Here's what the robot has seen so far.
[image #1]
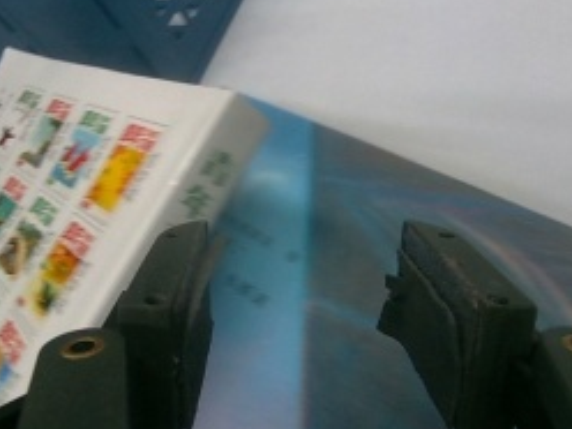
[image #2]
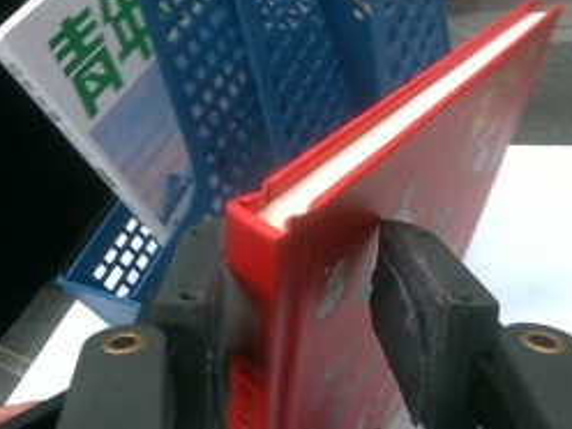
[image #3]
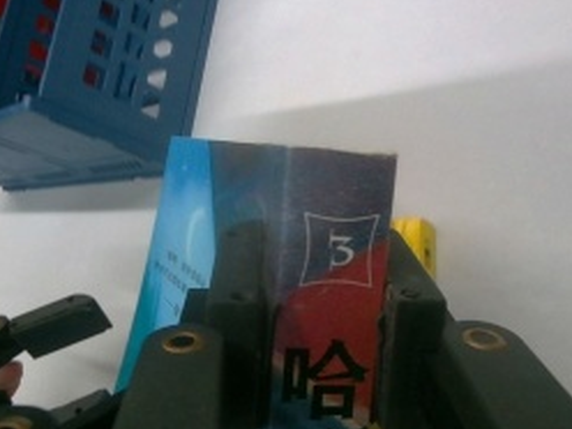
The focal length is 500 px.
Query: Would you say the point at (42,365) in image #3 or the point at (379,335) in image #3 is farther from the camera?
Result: The point at (42,365) in image #3
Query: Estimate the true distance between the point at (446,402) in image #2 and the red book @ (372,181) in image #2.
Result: ~4.1 centimetres
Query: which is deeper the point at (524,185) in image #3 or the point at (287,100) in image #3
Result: The point at (287,100) in image #3
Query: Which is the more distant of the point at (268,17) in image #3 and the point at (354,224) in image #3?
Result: The point at (268,17) in image #3
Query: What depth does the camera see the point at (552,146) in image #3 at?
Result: ~17.3 centimetres
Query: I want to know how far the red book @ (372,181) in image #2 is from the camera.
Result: ~9.7 centimetres
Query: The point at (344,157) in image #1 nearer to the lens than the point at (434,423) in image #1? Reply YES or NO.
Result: NO
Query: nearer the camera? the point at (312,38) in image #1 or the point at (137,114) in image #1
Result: The point at (137,114) in image #1
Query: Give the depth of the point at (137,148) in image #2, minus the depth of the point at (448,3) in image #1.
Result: 10.7 centimetres
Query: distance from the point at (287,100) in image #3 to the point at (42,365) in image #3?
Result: ~25.0 centimetres
